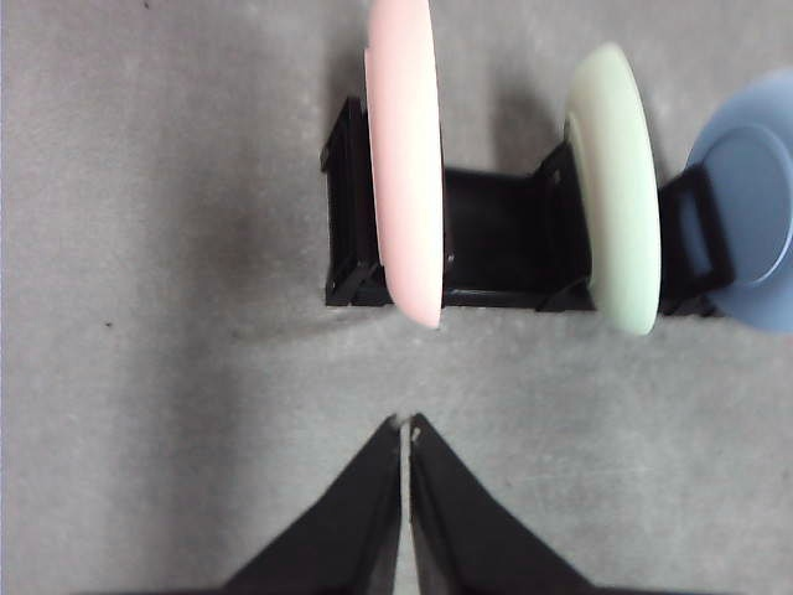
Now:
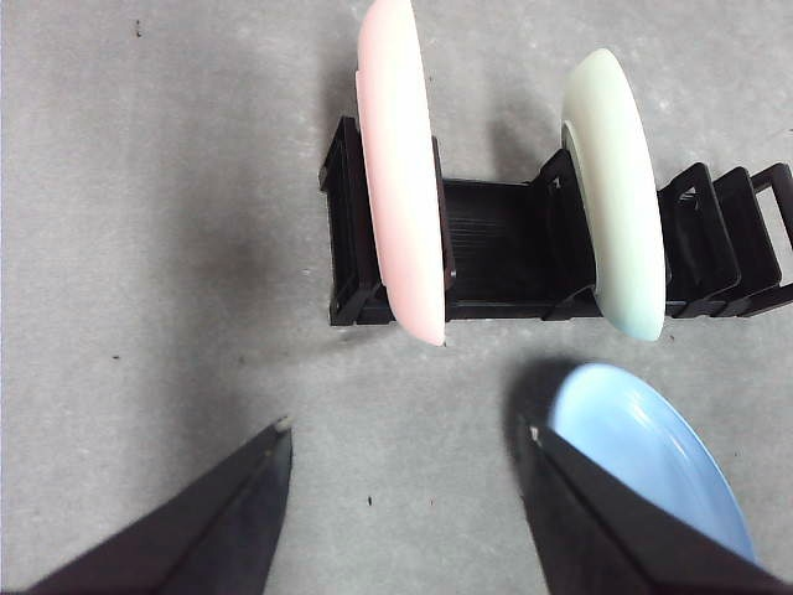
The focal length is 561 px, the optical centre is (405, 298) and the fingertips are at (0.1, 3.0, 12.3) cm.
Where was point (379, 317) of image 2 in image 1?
[375, 299]
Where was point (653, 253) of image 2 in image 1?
[650, 252]
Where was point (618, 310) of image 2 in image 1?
[612, 305]
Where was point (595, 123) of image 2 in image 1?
[598, 120]
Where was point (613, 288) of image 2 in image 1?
[608, 283]
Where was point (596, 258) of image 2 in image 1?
[592, 253]
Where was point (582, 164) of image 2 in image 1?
[584, 160]
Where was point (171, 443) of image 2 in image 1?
[161, 413]
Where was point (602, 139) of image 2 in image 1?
[605, 137]
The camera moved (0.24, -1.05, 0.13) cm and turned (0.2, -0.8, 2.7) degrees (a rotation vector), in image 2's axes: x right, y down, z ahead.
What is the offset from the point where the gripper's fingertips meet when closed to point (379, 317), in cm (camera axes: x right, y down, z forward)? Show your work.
Same point in image 1: (375, 299)
Lens distortion: small
Corrected for the turn = (375, 299) rotated by (-0.2, 0.8, -2.7) degrees = (383, 302)
Parallax in y = 302 - 317 = -15 px
Pixels from centre = 302 - 298 = 4 px
Depth = (focal length * move down - pixels from centre * move ahead) / parallax = (561 * (-1.05) - 4 * 0.13) / (-15) = (-589.05 - 0.52) / (-15) = -589.57 / (-15) = 39.3 cm
Right of the camera = (x - centre x) * depth / focal length = (379 - 405) * 39.3 / 561 = -1.8 cm
Down from the camera = (y - centre y) * depth / focal length = (317 - 298) * 39.3 / 561 = 1.3 cm
Offset = (right, down, depth) - fingertips = (-1.8, 1.3, 39.3) - (0.1, 3.0, 12.3) = (-1.9, -1.7, 27.0) cm
Would closing now pinch that exact spot? no
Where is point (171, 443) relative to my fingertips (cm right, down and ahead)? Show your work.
Same point in image 1: (161, 413)
Lens distortion: small
Corrected for the turn = (161, 413) rotated by (-0.2, 0.8, -2.7) degrees = (176, 425)
Parallax in y = 425 - 443 = -18 px
Pixels from centre = 425 - 298 = 127 px
Depth = (focal length * move down - pixels from centre * move ahead) / parallax = (561 * (-1.05) - 127 * 0.13) / (-18) = (-589.05 - 16.51) / (-18) = -605.56 / (-18) = 33.6 cm
Right of the camera = (x - centre x) * depth / focal length = (171 - 405) * 33.6 / 561 = -14.0 cm
Down from the camera = (y - centre y) * depth / focal length = (443 - 298) * 33.6 / 561 = 8.7 cm
Offset = (right, down, depth) - fingertips = (-14.0, 8.7, 33.6) - (0.1, 3.0, 12.3) = (-14.1, 5.7, 21.3) cm
Would closing now pinch that exact spot? no
